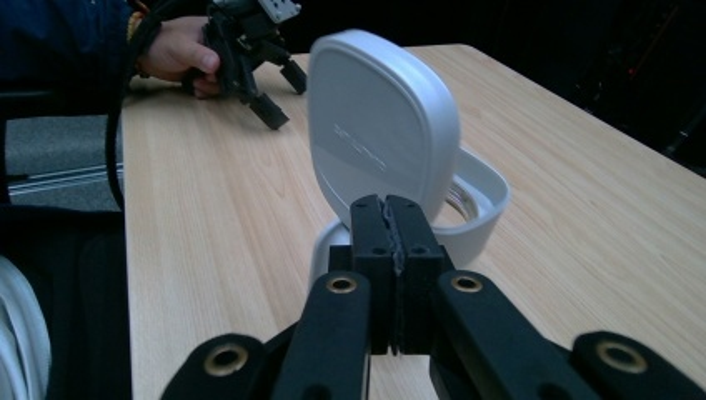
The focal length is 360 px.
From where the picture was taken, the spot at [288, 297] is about 25.1cm away.
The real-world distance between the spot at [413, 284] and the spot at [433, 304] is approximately 0.6cm.
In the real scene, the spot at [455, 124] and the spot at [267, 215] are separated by 22.2cm, point to point.
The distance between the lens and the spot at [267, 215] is 30.7cm.
